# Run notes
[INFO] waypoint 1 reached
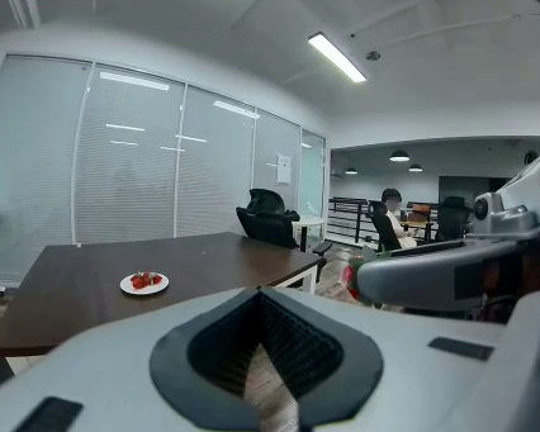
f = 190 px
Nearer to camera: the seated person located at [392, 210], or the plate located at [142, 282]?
The plate
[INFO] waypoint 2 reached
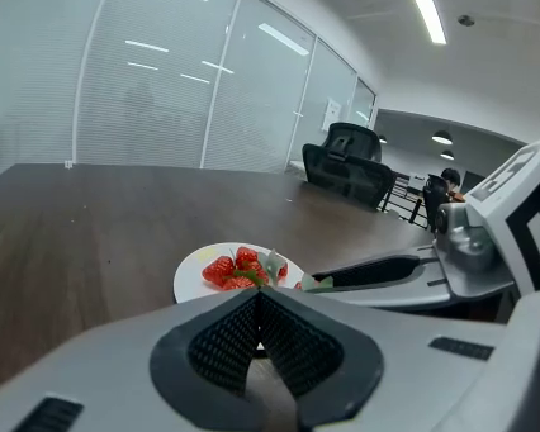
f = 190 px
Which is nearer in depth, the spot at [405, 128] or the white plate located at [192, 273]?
The white plate located at [192, 273]
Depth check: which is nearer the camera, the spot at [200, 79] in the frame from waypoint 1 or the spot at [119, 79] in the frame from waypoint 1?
The spot at [119, 79] in the frame from waypoint 1
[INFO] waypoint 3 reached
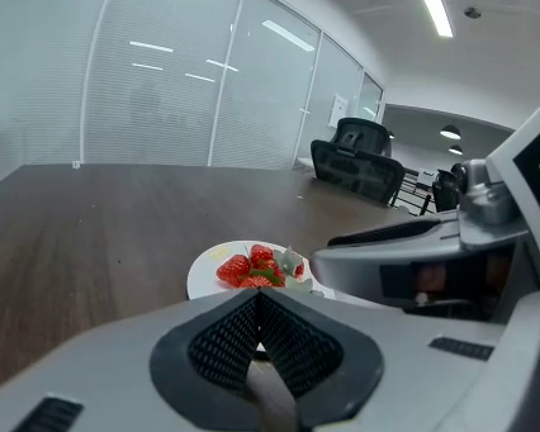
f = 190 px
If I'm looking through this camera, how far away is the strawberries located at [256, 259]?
0.7 ft
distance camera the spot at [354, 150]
2.6 ft
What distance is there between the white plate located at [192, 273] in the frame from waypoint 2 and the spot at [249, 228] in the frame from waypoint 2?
0.6 ft
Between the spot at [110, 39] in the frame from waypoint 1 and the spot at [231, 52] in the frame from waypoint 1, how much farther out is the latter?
3.3 ft
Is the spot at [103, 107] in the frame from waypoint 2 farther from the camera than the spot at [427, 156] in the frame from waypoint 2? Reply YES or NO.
NO
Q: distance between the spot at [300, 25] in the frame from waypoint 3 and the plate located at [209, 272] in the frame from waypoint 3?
8.1 ft
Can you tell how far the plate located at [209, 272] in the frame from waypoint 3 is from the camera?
0.7 ft
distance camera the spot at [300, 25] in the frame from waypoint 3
4.8 ft
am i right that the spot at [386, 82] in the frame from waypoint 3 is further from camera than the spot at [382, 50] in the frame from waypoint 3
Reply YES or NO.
YES
